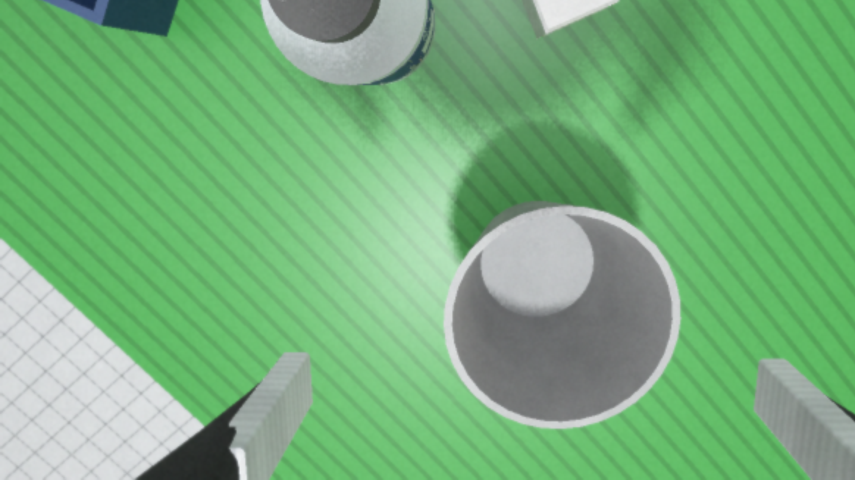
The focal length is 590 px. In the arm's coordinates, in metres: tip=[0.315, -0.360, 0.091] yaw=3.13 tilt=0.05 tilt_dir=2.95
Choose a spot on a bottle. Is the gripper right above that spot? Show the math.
Bottle: at (351, 12)
Where the gripper would land: (494, 229)
Gap right in the image: about -0.046 m
Gap up in the image: about 0.085 m
Image right, in the arm's axes = (cos(yaw), sin(yaw)) = (cos(3.13), sin(3.13)) = (-1.000, 0.012)
Image up, in the arm's axes = (-sin(yaw), cos(yaw)) = (-0.012, -1.000)
Move = gap right * image right + gap up * image up = -0.046 * (-1.000, 0.012) + 0.085 * (-0.012, -1.000) = (0.045, -0.086) m
New position = tip + move = (0.315, -0.360) + (0.045, -0.086) = (0.360, -0.446) m
Distance to move = sqrt(0.045^2 + (-0.086)^2) = 0.097 m
Lined up (within 0.02 m)? 0.097 >= 0.02, so no
